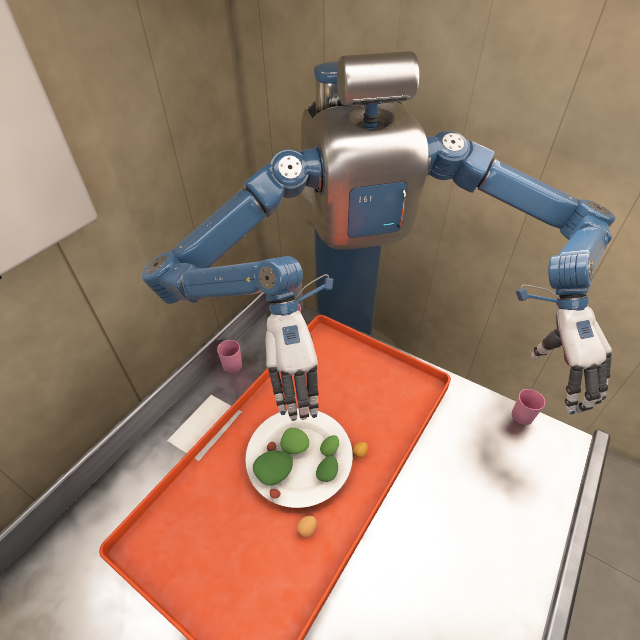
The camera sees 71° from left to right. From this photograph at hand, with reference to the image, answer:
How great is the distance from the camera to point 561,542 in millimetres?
1052

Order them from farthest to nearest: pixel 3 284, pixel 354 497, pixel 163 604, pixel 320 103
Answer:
pixel 3 284 > pixel 320 103 > pixel 354 497 > pixel 163 604

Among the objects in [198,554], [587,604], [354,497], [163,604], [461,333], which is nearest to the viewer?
[163,604]

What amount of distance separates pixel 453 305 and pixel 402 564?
4.504 ft

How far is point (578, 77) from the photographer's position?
53.04 inches

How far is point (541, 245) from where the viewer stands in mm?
1734

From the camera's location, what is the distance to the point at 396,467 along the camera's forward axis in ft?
3.857

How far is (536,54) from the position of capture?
1.369 m

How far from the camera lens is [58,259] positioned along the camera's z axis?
5.313ft

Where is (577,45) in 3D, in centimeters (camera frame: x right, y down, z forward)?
(74.3, -79.2, 130.2)

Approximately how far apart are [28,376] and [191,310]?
32.89 inches

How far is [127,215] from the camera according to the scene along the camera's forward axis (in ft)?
5.899

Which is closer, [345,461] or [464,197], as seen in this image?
[345,461]

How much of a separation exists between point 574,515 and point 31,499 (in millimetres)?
2064

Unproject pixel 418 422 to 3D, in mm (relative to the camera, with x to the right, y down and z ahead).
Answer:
(277, 288, 1268)

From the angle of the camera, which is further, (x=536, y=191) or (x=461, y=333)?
(x=461, y=333)

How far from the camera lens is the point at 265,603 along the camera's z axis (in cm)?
96.6

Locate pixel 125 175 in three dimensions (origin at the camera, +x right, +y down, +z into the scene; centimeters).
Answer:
(-74.2, -55.1, 172.0)

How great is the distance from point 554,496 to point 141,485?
104.5 centimetres

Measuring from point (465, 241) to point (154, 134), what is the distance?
1.328 m

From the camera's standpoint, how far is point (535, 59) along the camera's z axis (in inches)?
54.24

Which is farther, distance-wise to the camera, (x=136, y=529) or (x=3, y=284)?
(x=3, y=284)

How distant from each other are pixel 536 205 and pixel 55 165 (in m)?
1.449
